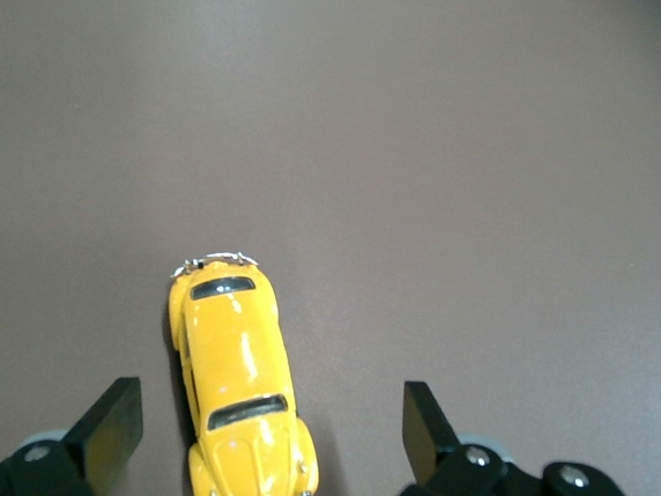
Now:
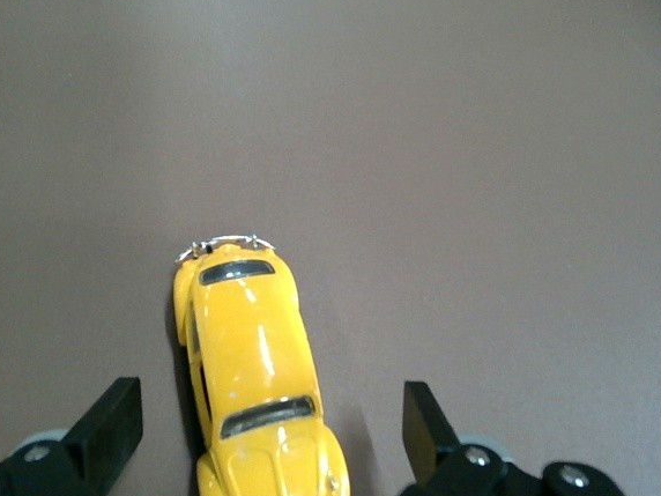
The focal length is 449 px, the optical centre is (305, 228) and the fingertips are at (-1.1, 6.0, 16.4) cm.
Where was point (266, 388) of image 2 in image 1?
[247, 388]
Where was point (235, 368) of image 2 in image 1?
[220, 370]
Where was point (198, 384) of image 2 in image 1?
[189, 384]
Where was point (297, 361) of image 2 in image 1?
[274, 364]
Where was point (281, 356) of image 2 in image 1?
[261, 360]
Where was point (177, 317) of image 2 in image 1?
[172, 325]
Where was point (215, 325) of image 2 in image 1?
[203, 334]
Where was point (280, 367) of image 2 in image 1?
[259, 369]
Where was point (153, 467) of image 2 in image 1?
[151, 455]
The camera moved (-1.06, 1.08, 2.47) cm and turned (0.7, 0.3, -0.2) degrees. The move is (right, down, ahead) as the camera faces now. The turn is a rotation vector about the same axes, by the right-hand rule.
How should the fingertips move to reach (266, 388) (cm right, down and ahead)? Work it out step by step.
Match in image 1: (247, 388)
Lens distortion: small
With the camera's turn undone = (247, 388) rotated by (-0.7, -0.3, 0.2) degrees = (244, 394)
Parallax in x = 244 - 266 = -22 px
Pixels from centre = 244 - 305 = -61 px
Depth = (focal length * move right - pixels from centre * move ahead) / parallax = (449 * (-1.06) - (-61) * 2.47) / (-22) = (-475.94 - (-150.67)) / (-22) = -325.27 / (-22) = 14.8 cm
Right of the camera = (x - centre x) * depth / focal length = (266 - 305) * 14.8 / 449 = -1.3 cm
Down from the camera = (y - centre y) * depth / focal length = (388 - 228) * 14.8 / 449 = 5.3 cm
Offset = (right, down, depth) - fingertips = (-1.3, 5.3, 14.8) - (-1.1, 6.0, 16.4) = (-0.2, -0.7, -1.6) cm
Would the fingertips close on that exact spot? yes
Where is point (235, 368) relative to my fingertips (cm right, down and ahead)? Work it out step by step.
Match in image 1: (220, 370)
Lens distortion: small
With the camera's turn undone = (220, 370) rotated by (-0.7, -0.3, 0.2) degrees = (217, 376)
Parallax in x = 217 - 235 = -18 px
Pixels from centre = 217 - 305 = -88 px
Depth = (focal length * move right - pixels from centre * move ahead) / parallax = (449 * (-1.06) - (-88) * 2.47) / (-18) = (-475.94 - (-217.36)) / (-18) = -258.58 / (-18) = 14.4 cm
Right of the camera = (x - centre x) * depth / focal length = (235 - 305) * 14.4 / 449 = -2.2 cm
Down from the camera = (y - centre y) * depth / focal length = (368 - 228) * 14.4 / 449 = 4.5 cm
Offset = (right, down, depth) - fingertips = (-2.2, 4.5, 14.4) - (-1.1, 6.0, 16.4) = (-1.1, -1.5, -2.0) cm
Would the fingertips close on that exact spot? maybe
